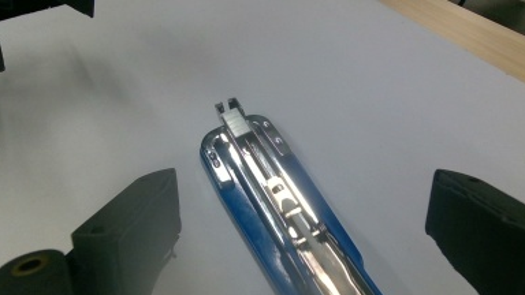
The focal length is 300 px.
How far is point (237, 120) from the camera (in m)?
0.191
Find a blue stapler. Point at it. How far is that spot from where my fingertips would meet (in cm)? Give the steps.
Where the fingertips would meet: at (299, 180), depth ~ 11.2 cm
Blue stapler: at (305, 250), depth ~ 14.3 cm
Ahead = object depth - fingertip depth = 14.3 - 11.2 = 3.1 cm
Right of the fingertips ~ 0.5 cm
Down from the fingertips ~ 3.5 cm
Total distance = sqrt(ahead**2 + right**2 + down**2) = sqrt(3.1**2 + 0.5**2 + 3.5**2) = 4.7 cm
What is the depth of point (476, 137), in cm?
21.3
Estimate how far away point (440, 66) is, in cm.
26.2
